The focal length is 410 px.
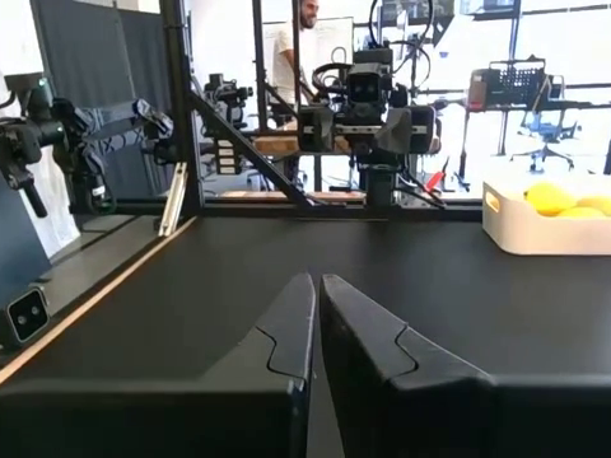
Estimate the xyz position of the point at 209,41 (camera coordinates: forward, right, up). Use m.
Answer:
(3.090, -0.733, 1.426)

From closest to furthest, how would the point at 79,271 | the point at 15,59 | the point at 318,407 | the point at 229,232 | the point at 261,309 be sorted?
the point at 318,407
the point at 261,309
the point at 229,232
the point at 15,59
the point at 79,271

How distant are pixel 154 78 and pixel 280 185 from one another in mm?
3094

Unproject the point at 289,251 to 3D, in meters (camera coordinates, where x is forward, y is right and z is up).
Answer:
(0.631, -0.025, -0.034)

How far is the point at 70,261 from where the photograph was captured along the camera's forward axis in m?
2.922

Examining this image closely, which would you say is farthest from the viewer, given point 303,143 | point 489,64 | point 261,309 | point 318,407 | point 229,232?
point 489,64

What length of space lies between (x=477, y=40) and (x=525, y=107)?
71.8 centimetres

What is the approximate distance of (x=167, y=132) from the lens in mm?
821

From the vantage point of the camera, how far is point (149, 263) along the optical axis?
599 mm

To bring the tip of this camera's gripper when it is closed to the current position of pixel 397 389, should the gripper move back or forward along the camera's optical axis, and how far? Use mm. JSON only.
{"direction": "back", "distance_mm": 51}

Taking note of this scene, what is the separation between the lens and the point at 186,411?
0.110 ft

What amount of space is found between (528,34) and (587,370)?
3983 mm

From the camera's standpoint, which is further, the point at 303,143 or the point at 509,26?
the point at 509,26

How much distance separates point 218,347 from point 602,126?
4.076m

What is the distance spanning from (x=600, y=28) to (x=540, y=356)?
13.433ft

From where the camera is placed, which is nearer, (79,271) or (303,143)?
(303,143)

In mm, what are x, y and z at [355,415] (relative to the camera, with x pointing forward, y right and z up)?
(78, 9, -35)

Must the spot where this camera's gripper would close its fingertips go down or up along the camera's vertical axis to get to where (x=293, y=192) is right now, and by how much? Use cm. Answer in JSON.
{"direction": "up", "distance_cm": 8.8}

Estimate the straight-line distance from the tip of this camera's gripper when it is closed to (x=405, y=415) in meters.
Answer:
0.054

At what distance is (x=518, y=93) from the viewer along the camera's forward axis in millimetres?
3485

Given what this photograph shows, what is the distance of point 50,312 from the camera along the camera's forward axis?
472 millimetres

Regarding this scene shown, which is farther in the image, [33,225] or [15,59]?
[33,225]

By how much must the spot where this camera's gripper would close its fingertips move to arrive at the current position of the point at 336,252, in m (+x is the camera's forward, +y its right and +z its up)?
(0.511, 0.040, -0.017)

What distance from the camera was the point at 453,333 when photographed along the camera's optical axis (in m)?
0.416

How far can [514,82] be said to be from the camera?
3.461 meters

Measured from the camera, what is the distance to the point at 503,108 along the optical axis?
3.499 metres

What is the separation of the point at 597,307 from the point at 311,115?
1.359ft
